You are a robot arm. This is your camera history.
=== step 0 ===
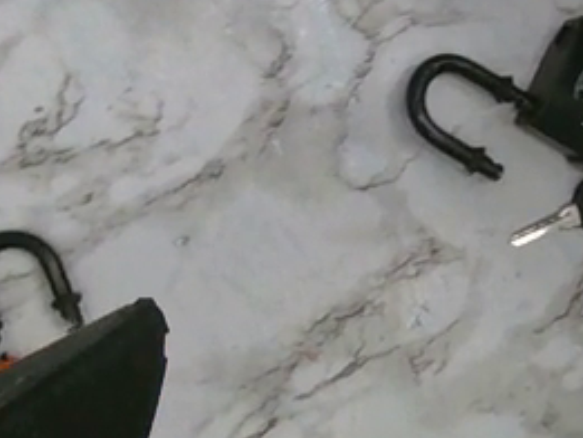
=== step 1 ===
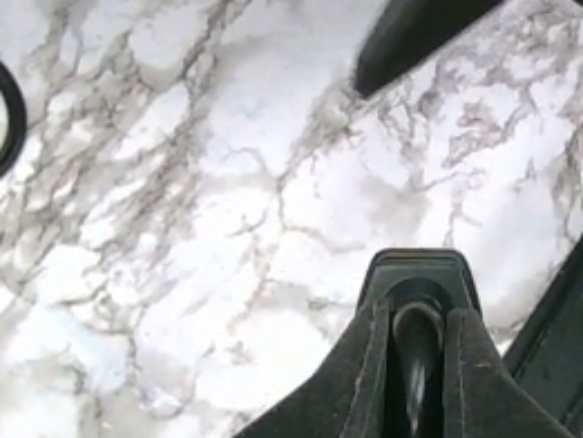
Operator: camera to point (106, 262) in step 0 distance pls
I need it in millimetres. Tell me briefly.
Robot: Looks like 330 mm.
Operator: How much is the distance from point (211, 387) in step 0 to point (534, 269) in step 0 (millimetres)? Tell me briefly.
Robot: Best guess: 149 mm.
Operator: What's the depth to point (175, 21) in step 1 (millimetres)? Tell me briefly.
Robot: Approximately 674 mm.
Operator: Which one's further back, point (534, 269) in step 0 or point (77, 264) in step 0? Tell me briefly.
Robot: Point (534, 269) in step 0.
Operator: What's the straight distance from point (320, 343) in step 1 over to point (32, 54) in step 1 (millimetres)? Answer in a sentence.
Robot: It comes to 282 mm.
